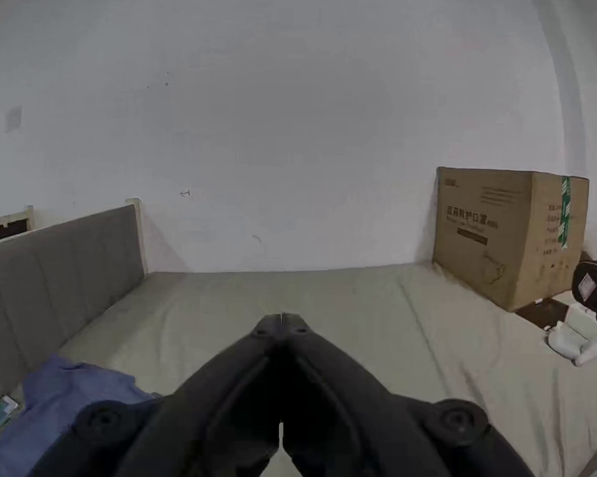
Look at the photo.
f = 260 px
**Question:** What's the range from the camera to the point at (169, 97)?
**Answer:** approximately 96.8 centimetres

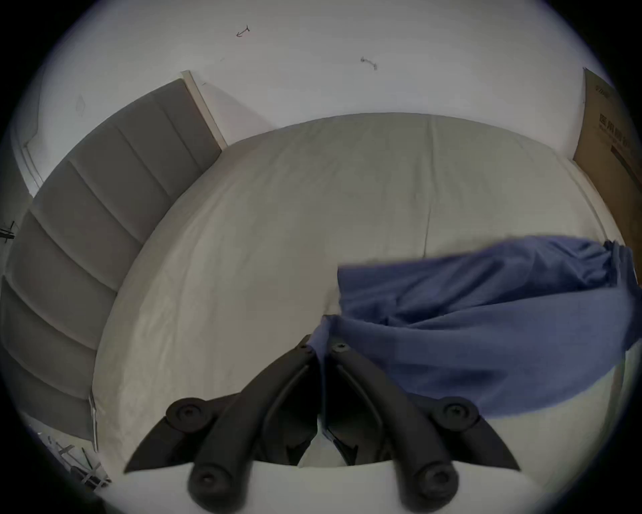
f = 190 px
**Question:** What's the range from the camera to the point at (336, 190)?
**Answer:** approximately 24.7 centimetres

